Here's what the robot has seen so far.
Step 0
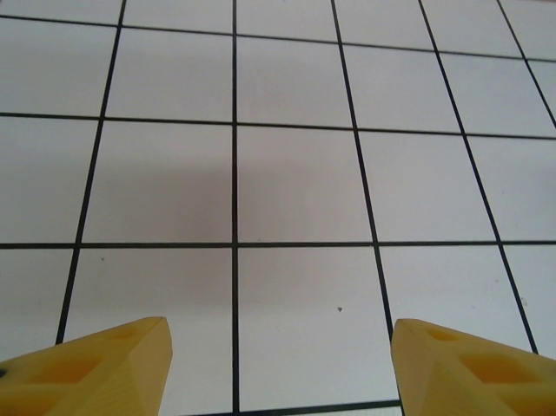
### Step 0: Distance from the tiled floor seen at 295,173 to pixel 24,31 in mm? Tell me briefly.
roughly 254 mm

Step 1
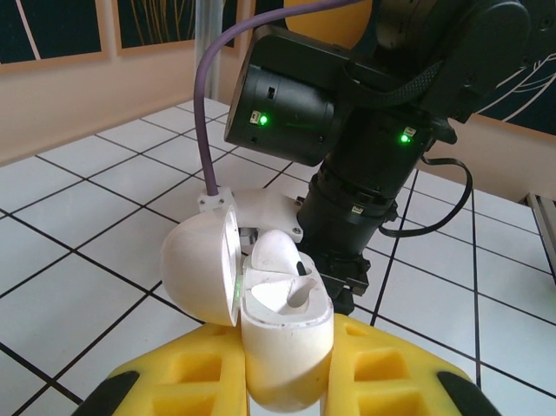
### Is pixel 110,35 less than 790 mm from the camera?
Yep

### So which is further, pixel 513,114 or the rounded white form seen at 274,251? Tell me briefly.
Pixel 513,114, I'd say.

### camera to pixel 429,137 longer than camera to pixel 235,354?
Yep

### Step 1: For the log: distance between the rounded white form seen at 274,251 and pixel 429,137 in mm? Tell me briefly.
The distance is about 159 mm.

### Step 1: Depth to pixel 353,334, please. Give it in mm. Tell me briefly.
About 80 mm.

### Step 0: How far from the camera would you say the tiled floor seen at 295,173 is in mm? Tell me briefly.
Roughly 261 mm from the viewpoint.

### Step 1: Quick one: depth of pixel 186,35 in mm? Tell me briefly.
Estimated at 735 mm.

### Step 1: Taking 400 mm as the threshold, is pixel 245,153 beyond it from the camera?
Yep

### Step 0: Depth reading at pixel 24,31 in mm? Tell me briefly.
I'd estimate 282 mm.

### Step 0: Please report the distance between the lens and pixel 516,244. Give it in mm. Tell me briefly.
Around 261 mm.

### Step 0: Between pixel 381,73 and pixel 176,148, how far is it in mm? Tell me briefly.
198 mm or so.

